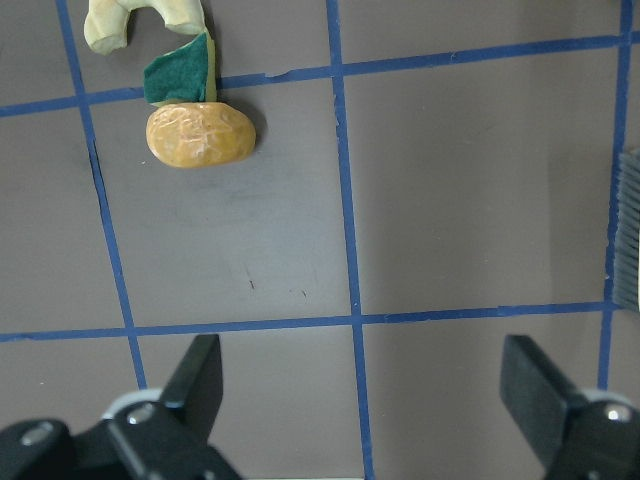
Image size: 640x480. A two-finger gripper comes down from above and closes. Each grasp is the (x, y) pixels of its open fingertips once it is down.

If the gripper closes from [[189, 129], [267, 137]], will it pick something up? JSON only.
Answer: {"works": false, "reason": "finger_hits_object"}

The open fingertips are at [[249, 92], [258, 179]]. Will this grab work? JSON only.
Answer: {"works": false, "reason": "slips"}

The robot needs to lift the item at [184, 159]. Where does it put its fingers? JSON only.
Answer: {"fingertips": [[202, 92], [206, 179]]}

